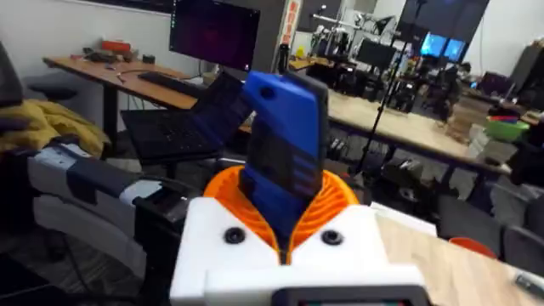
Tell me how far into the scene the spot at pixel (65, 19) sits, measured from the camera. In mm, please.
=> 1805 mm
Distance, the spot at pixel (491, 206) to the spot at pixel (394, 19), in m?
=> 4.915 m
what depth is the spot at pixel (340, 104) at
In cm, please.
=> 234.1 cm
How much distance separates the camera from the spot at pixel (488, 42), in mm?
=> 5826 mm
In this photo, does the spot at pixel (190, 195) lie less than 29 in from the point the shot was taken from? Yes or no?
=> yes
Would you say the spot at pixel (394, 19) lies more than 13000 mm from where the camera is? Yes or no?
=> no
